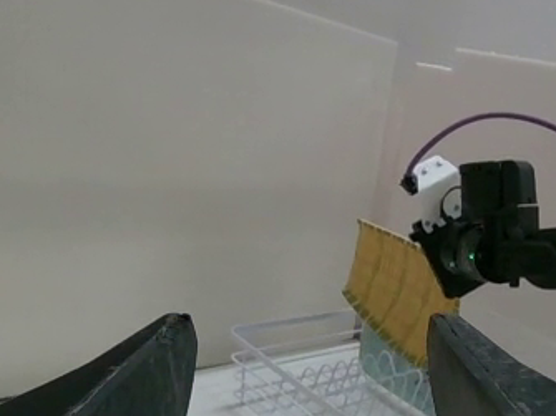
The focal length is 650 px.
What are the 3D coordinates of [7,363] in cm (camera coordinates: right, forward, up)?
(-34.3, 84.0, -19.9)

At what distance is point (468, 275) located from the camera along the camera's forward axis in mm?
649

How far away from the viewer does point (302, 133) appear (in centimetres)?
105.1

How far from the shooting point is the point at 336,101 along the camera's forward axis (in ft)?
3.537

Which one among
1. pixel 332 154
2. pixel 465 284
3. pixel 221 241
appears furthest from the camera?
pixel 332 154

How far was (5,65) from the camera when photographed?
2.491 feet

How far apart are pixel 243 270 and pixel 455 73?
0.478 meters

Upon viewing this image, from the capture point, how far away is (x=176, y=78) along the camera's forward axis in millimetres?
891

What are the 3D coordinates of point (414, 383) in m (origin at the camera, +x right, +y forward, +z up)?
(0.199, 0.925, -0.258)

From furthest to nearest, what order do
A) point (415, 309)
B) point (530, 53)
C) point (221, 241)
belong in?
point (530, 53) → point (221, 241) → point (415, 309)

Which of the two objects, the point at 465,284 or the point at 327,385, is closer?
the point at 465,284

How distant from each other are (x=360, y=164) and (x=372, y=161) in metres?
0.029

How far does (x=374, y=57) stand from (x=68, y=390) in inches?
42.00

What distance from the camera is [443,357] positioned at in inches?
4.93

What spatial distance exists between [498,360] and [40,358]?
2.801 feet

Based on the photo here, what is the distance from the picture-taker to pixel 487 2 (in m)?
1.296

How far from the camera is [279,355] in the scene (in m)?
1.108

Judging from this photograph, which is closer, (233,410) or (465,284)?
(465,284)

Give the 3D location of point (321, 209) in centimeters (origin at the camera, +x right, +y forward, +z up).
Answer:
(7.5, 111.6, -0.4)

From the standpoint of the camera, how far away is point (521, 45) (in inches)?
55.65

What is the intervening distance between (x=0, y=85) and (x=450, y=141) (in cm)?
68.2

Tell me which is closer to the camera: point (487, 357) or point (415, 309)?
point (487, 357)

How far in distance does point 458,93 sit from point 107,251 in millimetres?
611
